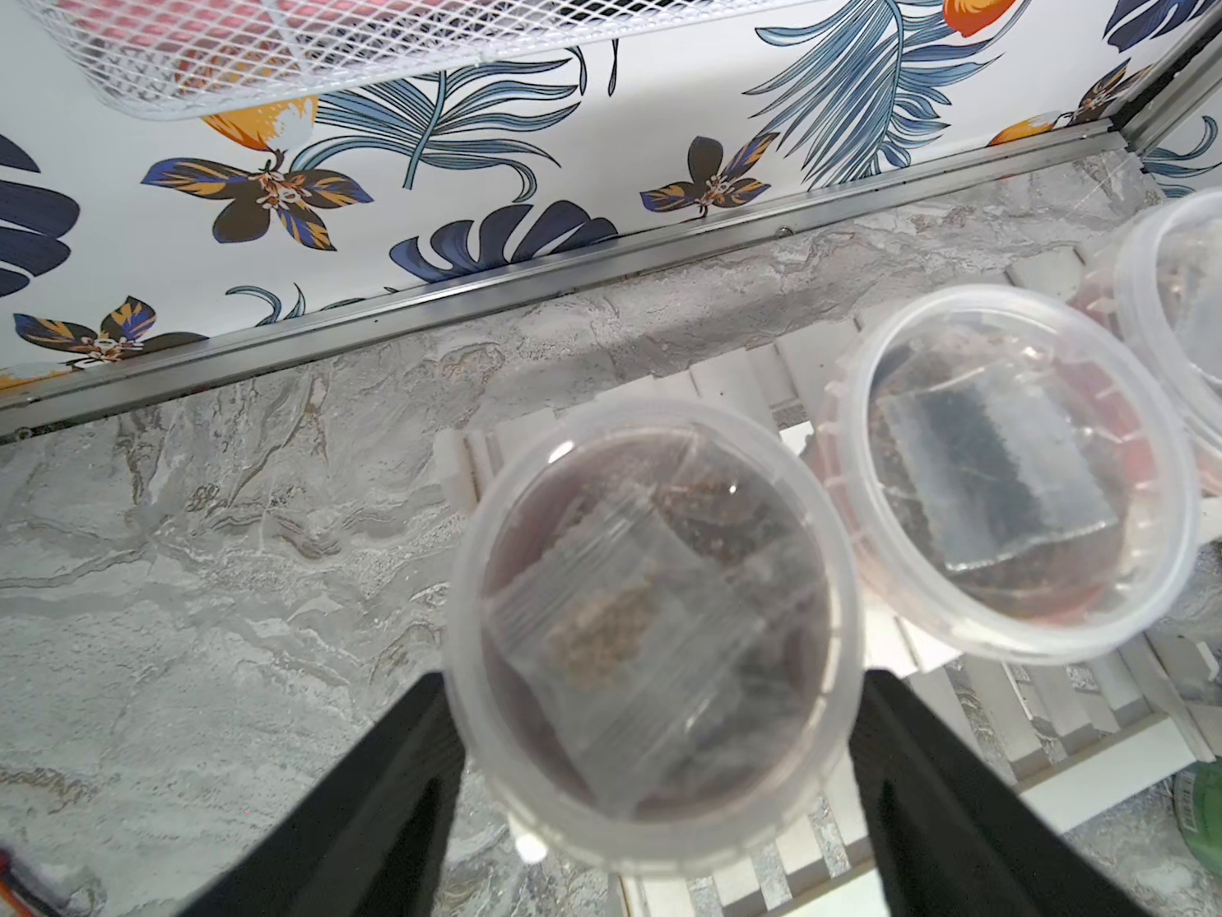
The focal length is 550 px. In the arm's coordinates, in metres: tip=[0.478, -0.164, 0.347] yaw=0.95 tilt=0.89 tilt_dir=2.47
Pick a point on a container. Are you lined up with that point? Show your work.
Container: pixel (1007, 469)
Spot straight below the gripper: (628, 666)
Gap right in the picture ≈ 0.069 m
Gap up in the picture ≈ 0.038 m
Picture right, in the arm's axes = (cos(yaw), sin(yaw)) = (cos(0.95), sin(0.95)) = (0.582, 0.813)
Picture up, in the arm's axes = (-sin(yaw), cos(yaw)) = (-0.813, 0.582)
Move = gap right * picture right + gap up * picture up = 0.069 * (0.582, 0.813) + 0.038 * (-0.813, 0.582) = (0.009, 0.078) m
Target = tip + move = (0.478, -0.164) + (0.009, 0.078) = (0.487, -0.086) m
Length of the move = sqrt(0.009^2 + 0.078^2) = 0.079 m
Lined up (within 0.02 m)? 0.079 >= 0.02, so no
